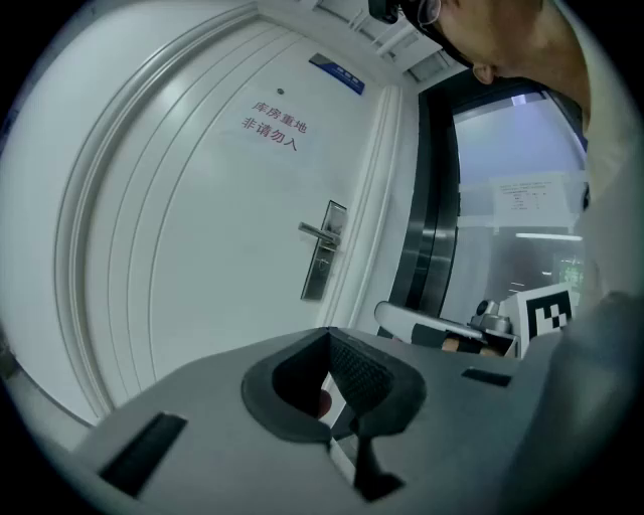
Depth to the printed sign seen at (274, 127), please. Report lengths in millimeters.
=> 378mm
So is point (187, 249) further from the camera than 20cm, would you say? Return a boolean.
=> True
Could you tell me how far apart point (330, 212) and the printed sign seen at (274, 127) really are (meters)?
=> 0.338m
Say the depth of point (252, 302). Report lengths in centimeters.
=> 42.9cm
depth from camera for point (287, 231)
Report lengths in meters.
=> 0.470m
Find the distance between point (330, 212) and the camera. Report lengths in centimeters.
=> 51.2cm
